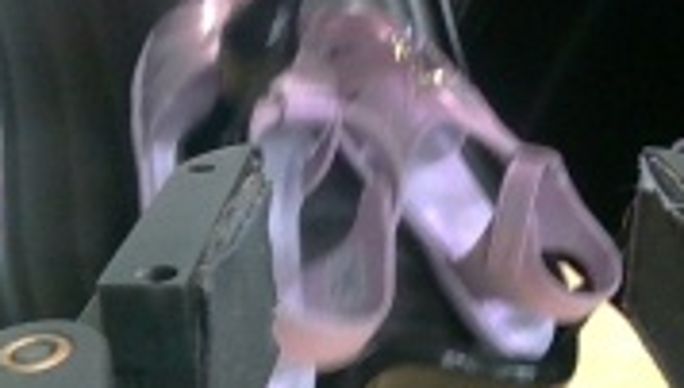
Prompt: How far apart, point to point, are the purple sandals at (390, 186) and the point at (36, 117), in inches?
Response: approx. 5.1 inches

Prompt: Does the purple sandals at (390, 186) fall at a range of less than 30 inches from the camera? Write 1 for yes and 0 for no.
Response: 1

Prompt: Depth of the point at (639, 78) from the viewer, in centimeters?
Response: approx. 137.0 centimeters

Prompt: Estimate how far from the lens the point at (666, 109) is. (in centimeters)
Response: approx. 134.2 centimeters

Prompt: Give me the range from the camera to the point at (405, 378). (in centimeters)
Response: approx. 31.9 centimeters

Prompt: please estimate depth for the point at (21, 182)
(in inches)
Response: approx. 10.2 inches

